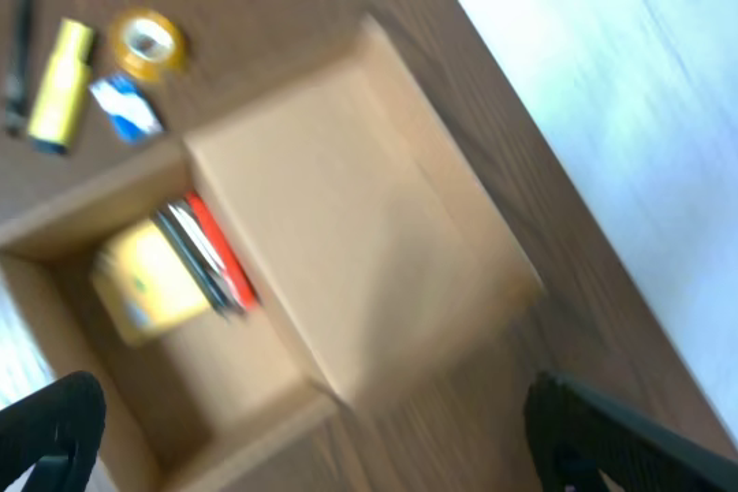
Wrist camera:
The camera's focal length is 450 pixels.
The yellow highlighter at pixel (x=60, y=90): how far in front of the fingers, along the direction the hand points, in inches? 12.2
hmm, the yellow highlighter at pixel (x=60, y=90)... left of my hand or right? left
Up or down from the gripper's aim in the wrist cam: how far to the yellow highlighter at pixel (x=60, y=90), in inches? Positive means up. 1.4
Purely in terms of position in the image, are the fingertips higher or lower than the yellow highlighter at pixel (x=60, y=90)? lower
